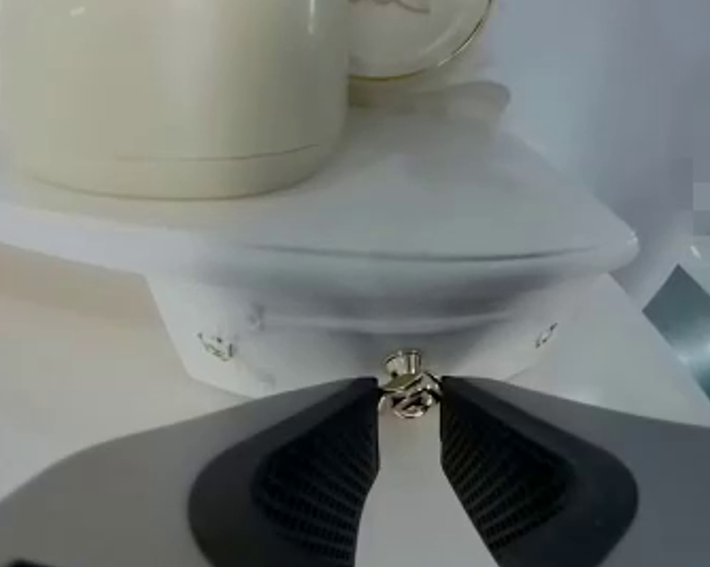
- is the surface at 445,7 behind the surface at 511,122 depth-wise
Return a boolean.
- False
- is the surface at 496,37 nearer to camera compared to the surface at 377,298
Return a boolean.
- False
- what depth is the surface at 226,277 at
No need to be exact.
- 81 millimetres from the camera.
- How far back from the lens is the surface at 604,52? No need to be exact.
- 165 millimetres.
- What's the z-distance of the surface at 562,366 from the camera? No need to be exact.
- About 169 millimetres.
